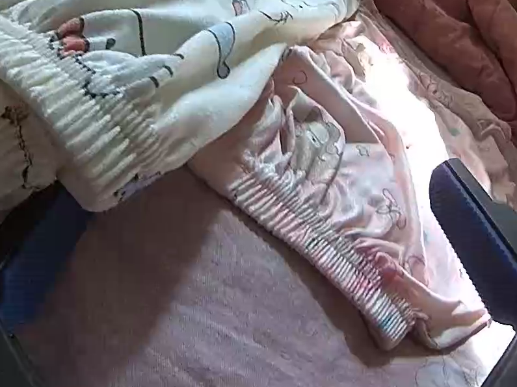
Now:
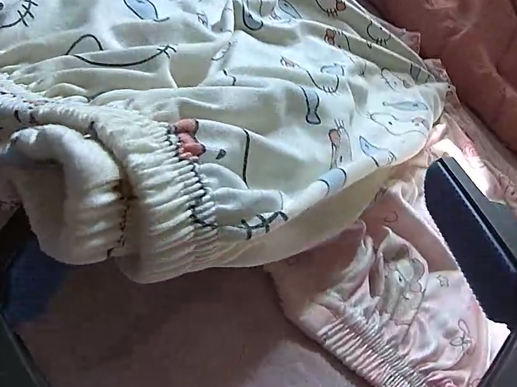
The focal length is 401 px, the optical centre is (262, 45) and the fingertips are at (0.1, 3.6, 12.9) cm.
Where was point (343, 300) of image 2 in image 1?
[253, 156]
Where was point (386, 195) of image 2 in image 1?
[292, 55]
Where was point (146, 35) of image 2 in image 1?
out of view
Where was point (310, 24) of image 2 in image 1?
out of view
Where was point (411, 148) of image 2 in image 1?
[315, 17]
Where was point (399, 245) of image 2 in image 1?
[310, 106]
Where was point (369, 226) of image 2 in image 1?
[277, 86]
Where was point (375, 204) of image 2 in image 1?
[282, 64]
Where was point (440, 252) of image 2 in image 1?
[358, 123]
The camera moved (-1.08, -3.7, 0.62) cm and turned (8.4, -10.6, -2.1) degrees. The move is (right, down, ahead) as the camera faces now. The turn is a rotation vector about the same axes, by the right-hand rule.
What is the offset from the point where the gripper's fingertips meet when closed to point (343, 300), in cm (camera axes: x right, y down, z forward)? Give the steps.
Same point in image 1: (253, 156)
Lens distortion: too large to triangulate
Depth by eye: about 12.9 cm
Right of the camera: about 3.1 cm
Down from the camera: about 9.9 cm
From the fingertips = (right, down, depth) - fingertips = (3.1, 9.9, 12.9) - (0.1, 3.6, 12.9) = (3.0, 6.3, 0.0) cm
Between the fingers? no
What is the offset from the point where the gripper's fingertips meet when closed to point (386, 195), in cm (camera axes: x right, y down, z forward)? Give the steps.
Same point in image 1: (292, 55)
Lens distortion: too large to triangulate
Depth by eye: about 17.0 cm
Right of the camera: about 5.7 cm
Down from the camera: about 7.0 cm
From the fingertips = (right, down, depth) - fingertips = (5.7, 7.0, 17.0) - (0.1, 3.6, 12.9) = (5.6, 3.4, 4.1) cm
Between the fingers? no
